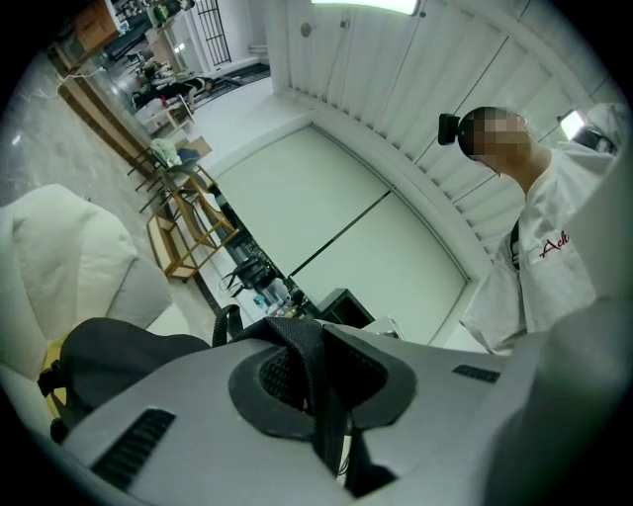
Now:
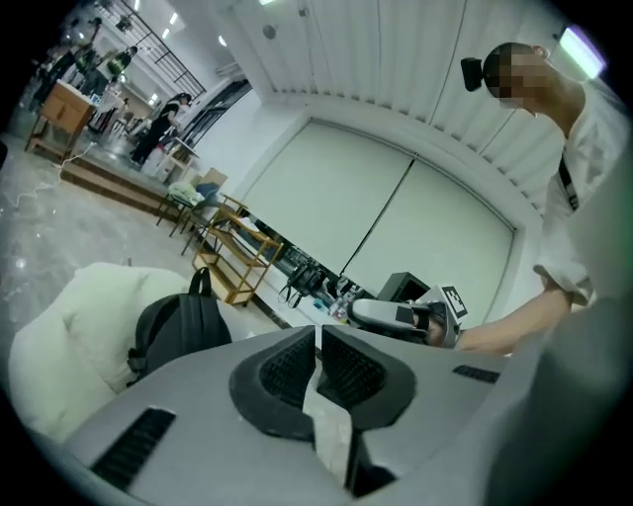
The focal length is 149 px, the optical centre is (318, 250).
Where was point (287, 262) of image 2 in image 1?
[241, 251]
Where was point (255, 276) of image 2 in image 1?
[203, 254]
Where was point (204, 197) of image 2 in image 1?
[181, 161]
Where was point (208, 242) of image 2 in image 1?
[170, 208]
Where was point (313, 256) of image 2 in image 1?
[265, 251]
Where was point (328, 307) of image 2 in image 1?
[268, 306]
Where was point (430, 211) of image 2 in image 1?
[390, 241]
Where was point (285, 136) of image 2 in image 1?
[280, 131]
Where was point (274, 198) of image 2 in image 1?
[248, 185]
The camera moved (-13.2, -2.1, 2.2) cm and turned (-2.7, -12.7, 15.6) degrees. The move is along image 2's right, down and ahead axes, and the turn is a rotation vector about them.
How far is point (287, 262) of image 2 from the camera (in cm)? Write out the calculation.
Match in image 1: (241, 251)
Lens distortion: small
Corrected for the turn = (241, 251) rotated by (2.7, 12.7, -15.6) degrees = (281, 259)
Parallax in x = 281 - 287 = -6 px, too small to triangulate
Depth by eye: about 187.0 cm
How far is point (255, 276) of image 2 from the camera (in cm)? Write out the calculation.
Match in image 1: (203, 254)
Lens distortion: too large to triangulate
Depth by eye: about 153.2 cm
